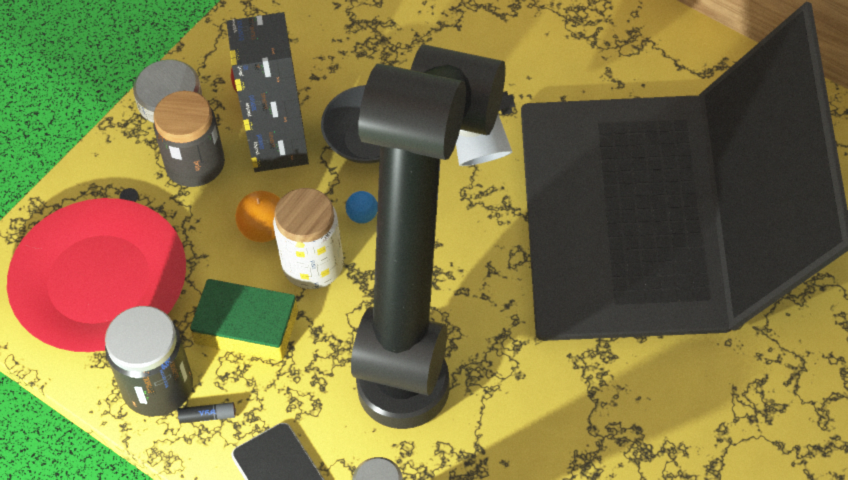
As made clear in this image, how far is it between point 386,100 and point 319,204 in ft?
1.155

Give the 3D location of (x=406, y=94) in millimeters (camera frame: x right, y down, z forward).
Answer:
(-17, -144, 1852)

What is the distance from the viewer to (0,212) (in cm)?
312.1

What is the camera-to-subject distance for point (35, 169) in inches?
124.58

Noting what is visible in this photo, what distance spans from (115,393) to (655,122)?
74.7 centimetres

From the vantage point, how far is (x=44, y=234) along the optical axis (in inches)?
90.66

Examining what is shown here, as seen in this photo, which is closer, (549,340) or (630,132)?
(549,340)

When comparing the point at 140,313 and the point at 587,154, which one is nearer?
the point at 140,313

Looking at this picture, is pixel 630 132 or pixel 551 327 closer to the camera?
pixel 551 327

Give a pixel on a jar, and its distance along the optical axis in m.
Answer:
[308, 238], 2.163 m

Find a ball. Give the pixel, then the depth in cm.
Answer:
(361, 207), 227.6 cm

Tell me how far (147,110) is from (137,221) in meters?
0.158

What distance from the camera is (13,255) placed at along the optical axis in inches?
89.93

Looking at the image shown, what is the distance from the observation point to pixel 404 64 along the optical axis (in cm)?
243.6

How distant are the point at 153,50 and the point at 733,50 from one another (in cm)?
123.4

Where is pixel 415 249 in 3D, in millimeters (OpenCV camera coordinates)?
(-9, 10, 1968)

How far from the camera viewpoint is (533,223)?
2282 millimetres

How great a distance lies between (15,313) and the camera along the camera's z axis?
2240 mm

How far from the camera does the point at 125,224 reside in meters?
2.310
